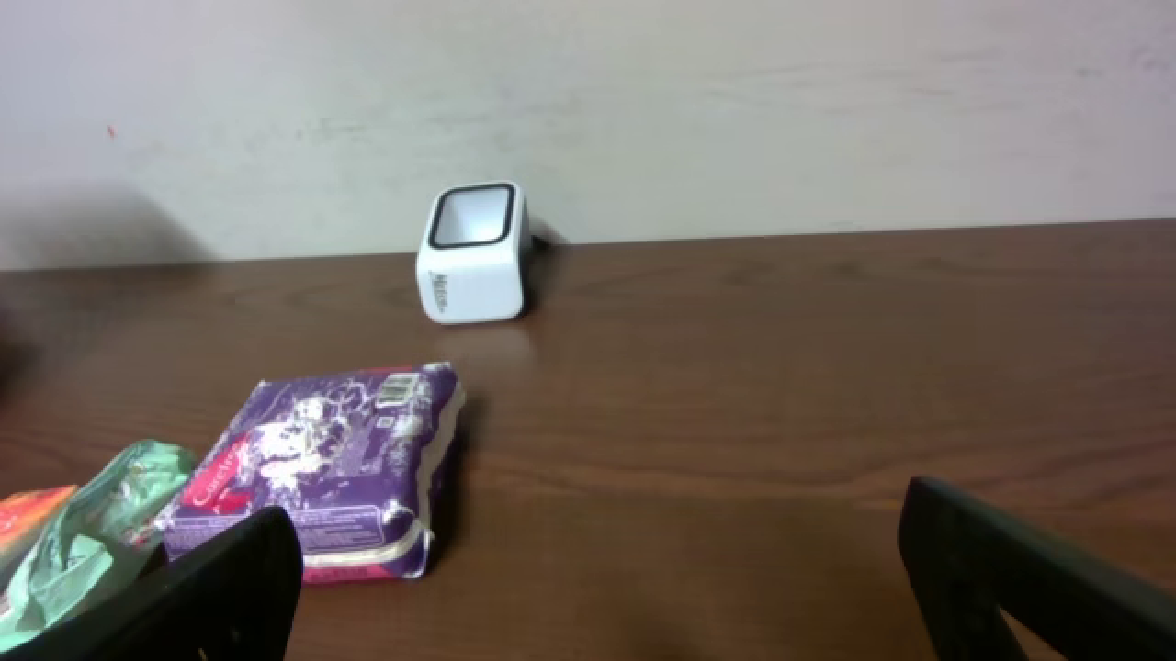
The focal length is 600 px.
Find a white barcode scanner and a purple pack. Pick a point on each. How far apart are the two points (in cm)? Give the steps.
White barcode scanner: pixel (474, 245), depth ≈ 49.4 cm
Purple pack: pixel (333, 447), depth ≈ 30.0 cm
Gap across the image ≈ 13.4 cm
Depth gap = 49.4 − 30.0 = 19.4 cm
Distance = √(gap across the image² + depth gap²) = √(13.4² + 19.4²) = 23.6 cm
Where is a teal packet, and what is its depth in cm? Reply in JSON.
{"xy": [100, 538], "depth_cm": 30.3}
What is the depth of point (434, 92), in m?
0.580
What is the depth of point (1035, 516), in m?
0.279
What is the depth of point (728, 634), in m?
0.252
